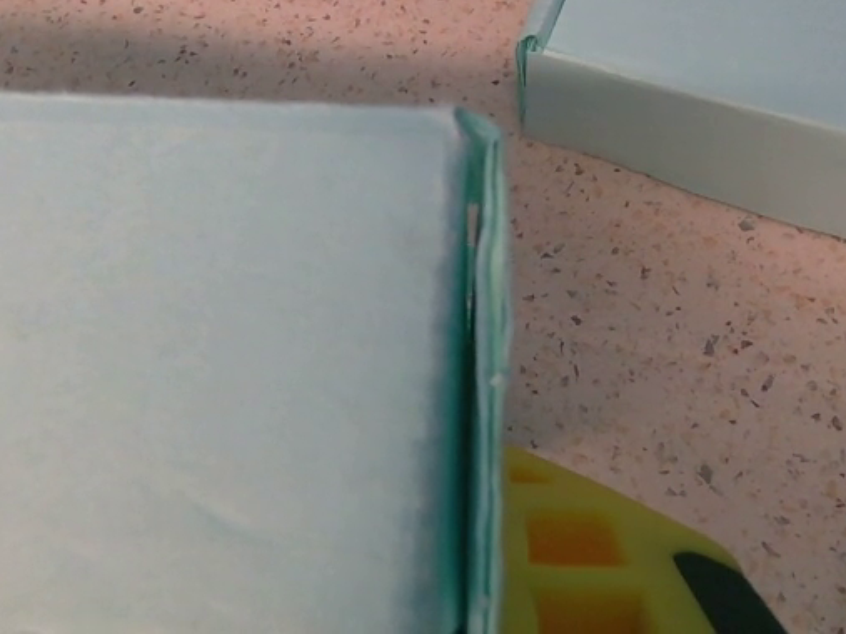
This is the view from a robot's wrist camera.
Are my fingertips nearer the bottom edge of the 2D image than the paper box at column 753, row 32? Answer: yes
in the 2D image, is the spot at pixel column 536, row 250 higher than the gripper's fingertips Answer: yes
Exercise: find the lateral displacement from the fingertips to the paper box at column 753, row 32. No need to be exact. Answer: right by 7cm
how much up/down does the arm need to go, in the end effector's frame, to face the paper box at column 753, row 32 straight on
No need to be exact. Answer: up by 5cm
